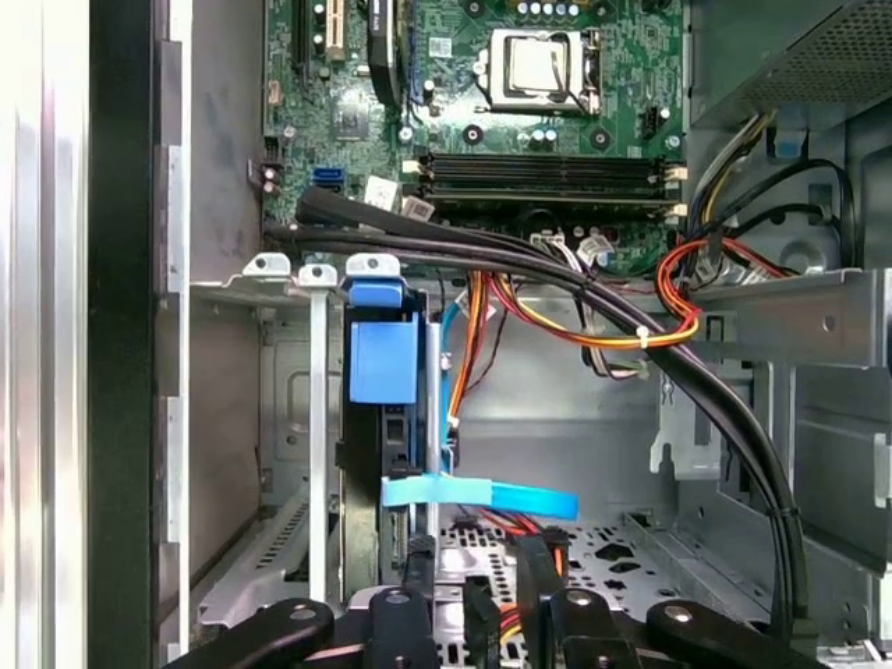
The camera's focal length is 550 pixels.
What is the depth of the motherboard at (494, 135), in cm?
32.2
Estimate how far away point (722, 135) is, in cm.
33.3
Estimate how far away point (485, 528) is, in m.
0.321
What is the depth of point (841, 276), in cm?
19.2
